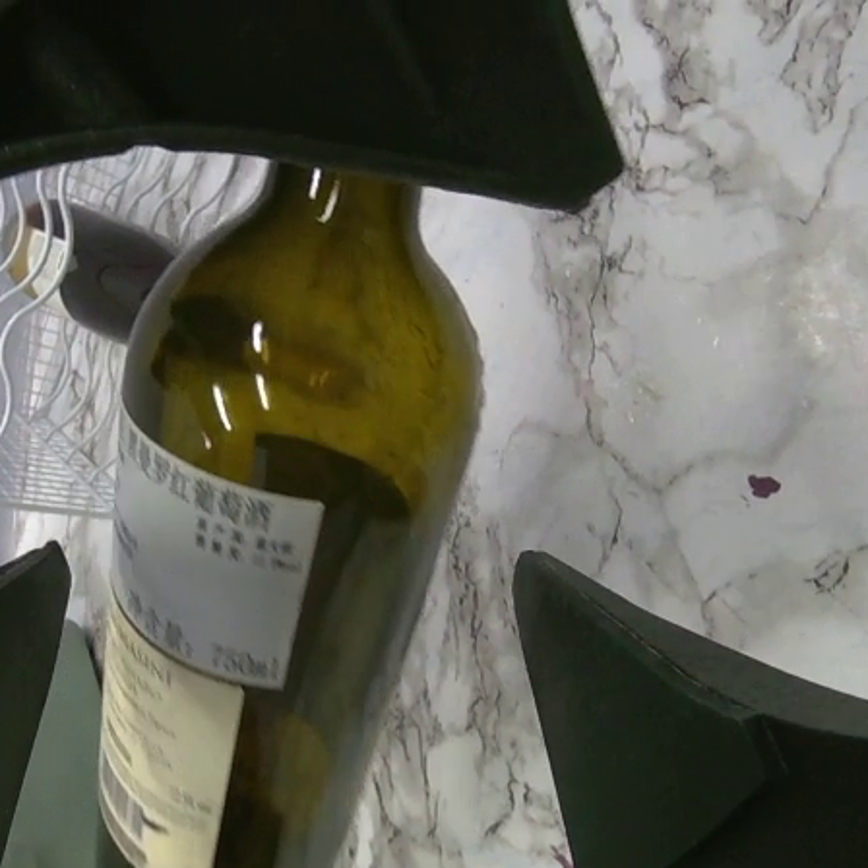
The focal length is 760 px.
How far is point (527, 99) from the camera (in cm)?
11.8
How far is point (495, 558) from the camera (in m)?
0.313
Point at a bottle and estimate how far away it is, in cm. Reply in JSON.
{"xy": [303, 388], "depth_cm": 13.0}
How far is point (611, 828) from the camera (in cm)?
10.2
